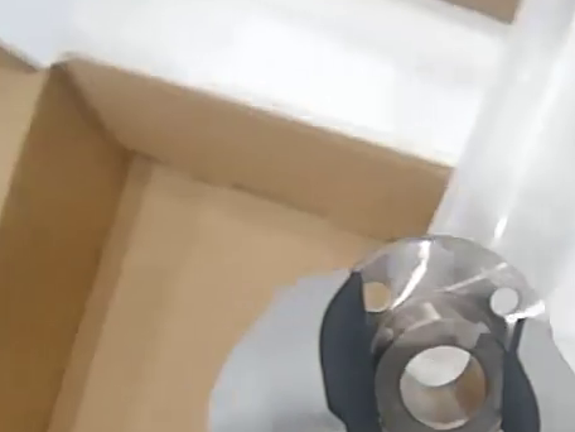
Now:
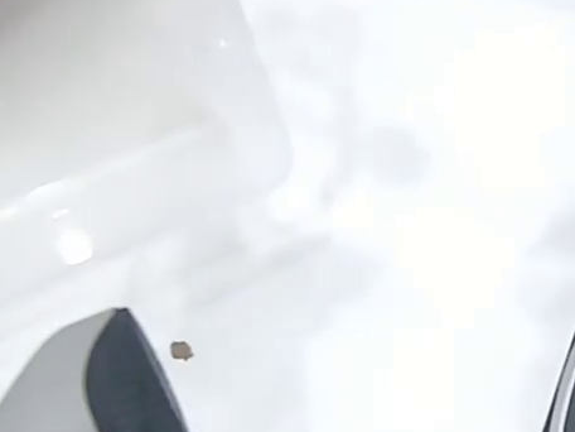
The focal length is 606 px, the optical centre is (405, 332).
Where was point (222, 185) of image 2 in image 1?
out of view
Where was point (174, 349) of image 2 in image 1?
out of view
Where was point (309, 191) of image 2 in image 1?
out of view
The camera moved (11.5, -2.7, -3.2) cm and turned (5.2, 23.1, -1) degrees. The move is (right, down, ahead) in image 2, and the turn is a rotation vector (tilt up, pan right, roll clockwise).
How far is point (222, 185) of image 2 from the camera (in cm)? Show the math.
In image 1: out of view, so can't triangulate
Depth by eye ≈ 38.8 cm
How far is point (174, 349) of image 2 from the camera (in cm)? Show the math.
In image 1: out of view, so can't triangulate
Depth by eye ≈ 37.0 cm
